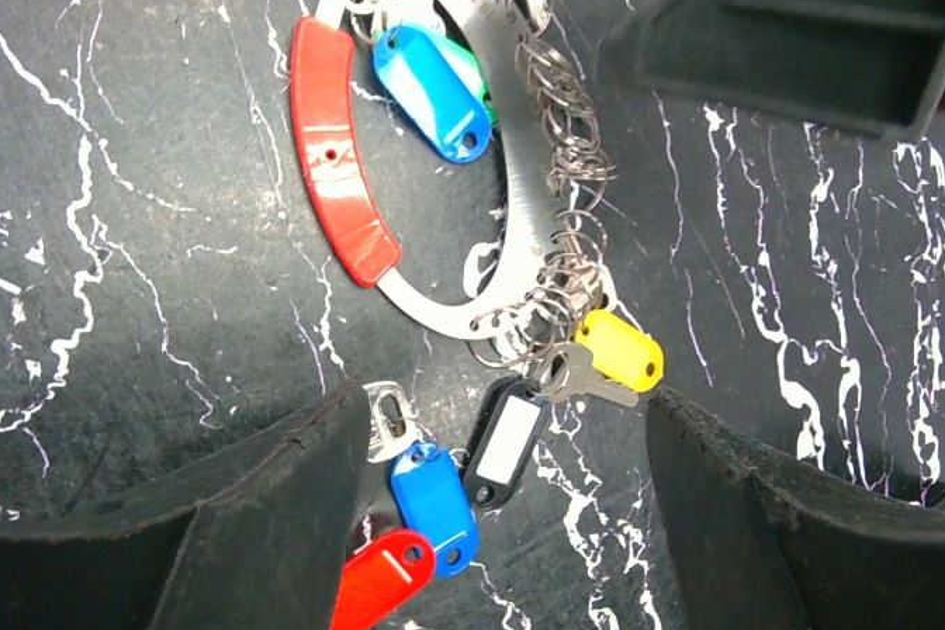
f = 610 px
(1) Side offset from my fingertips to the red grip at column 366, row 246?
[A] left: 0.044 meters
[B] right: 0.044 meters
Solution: [A] left: 0.044 meters
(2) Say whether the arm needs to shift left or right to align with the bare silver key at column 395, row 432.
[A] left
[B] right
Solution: [A] left
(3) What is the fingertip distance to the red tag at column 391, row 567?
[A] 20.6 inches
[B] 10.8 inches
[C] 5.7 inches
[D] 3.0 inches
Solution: [D] 3.0 inches
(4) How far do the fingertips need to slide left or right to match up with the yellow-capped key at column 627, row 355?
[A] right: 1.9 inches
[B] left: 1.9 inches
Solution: [A] right: 1.9 inches
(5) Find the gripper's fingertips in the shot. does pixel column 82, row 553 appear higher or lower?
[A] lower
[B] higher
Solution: [A] lower
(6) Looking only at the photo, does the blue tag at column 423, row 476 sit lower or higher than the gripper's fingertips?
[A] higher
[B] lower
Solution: [B] lower
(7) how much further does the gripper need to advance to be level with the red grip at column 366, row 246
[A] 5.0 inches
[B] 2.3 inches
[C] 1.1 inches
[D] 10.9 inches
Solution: [B] 2.3 inches
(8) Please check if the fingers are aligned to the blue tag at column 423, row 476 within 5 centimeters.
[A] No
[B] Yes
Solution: [A] No
